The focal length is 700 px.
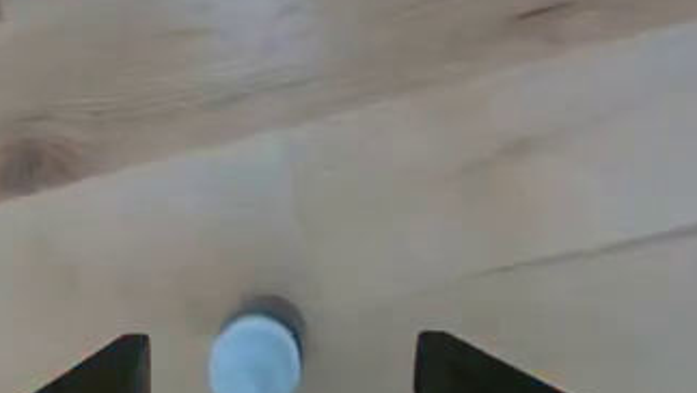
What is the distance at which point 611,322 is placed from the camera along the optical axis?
0.17 metres

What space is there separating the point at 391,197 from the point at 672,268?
6.4cm

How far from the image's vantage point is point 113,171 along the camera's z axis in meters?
0.17

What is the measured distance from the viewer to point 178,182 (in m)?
0.17

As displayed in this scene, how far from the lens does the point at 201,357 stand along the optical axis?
0.564ft

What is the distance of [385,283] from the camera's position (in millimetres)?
172

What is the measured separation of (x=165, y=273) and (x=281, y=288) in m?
0.03

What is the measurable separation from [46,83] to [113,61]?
1.9cm

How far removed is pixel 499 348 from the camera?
0.563 ft

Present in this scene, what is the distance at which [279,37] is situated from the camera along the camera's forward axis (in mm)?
171

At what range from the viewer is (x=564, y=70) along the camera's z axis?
0.560 ft

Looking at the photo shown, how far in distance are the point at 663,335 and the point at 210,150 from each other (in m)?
0.11

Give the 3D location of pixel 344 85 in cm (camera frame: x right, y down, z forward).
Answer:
(-0.2, -2.6, 17.1)

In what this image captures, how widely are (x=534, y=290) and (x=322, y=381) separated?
54 mm

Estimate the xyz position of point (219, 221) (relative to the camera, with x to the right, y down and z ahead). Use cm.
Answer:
(-3.2, 0.6, 17.1)

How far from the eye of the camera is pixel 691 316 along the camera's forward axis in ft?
0.56

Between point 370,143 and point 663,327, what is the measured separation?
0.257 ft

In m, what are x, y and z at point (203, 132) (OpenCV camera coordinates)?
(-0.036, -0.016, 0.171)
